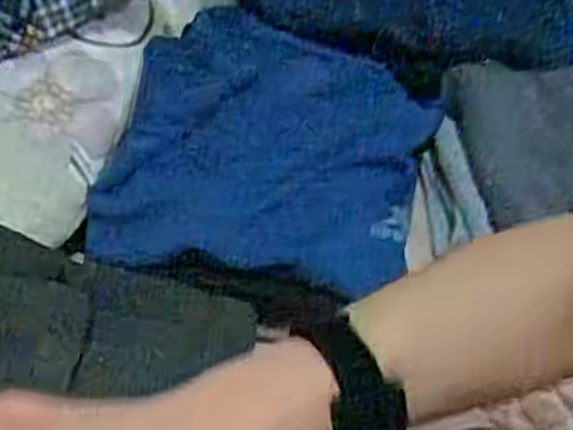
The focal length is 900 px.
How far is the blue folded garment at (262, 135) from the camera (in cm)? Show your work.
Endpoints: (89, 194), (406, 269)
Physical size ~ 24.6 cm
Size in the image = sqrt((406 - 89)**2 + (269 - 194)**2) = 326 px
Depth = focal length * physical size / size in the image = 900 * 24.6 / 326 = 67.9 cm
